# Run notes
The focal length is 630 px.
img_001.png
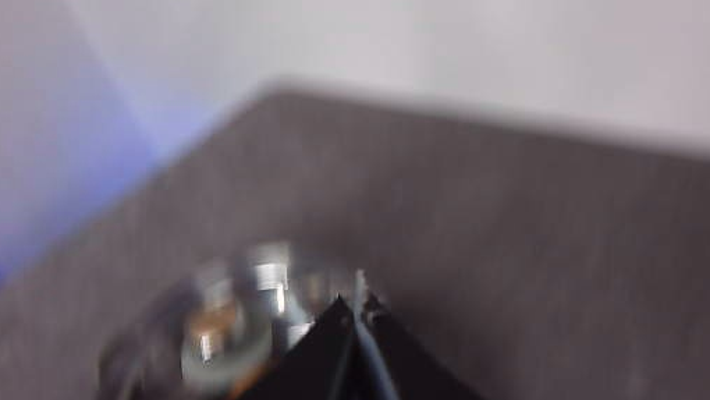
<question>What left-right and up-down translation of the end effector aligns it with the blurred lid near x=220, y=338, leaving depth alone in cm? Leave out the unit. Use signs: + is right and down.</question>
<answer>[-9.9, 19.4]</answer>
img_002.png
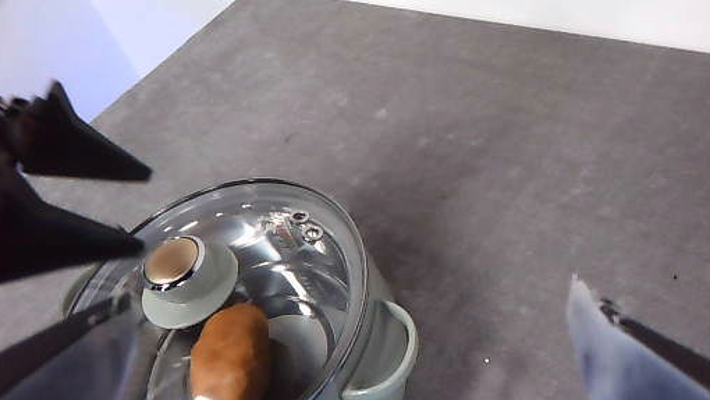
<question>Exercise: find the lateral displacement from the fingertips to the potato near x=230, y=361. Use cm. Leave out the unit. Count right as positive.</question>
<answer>-9.1</answer>
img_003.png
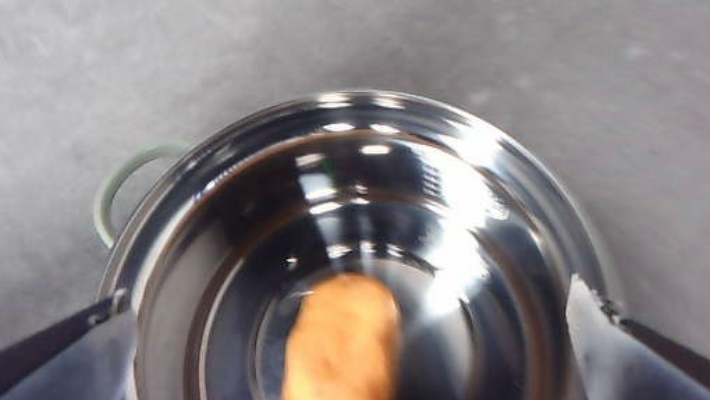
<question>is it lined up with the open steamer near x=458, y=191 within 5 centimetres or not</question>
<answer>nope</answer>
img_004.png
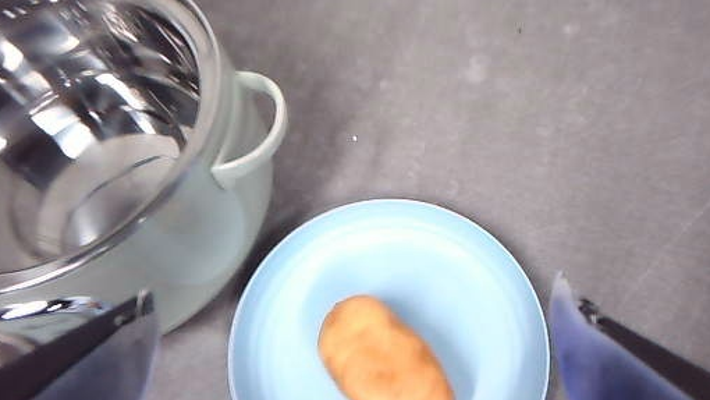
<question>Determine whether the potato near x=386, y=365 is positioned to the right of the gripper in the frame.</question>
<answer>yep</answer>
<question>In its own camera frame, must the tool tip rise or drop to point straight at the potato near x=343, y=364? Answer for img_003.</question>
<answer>down</answer>
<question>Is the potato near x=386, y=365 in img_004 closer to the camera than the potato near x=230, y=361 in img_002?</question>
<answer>yep</answer>
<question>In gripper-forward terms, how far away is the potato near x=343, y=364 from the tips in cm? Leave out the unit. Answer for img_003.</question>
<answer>13.4</answer>
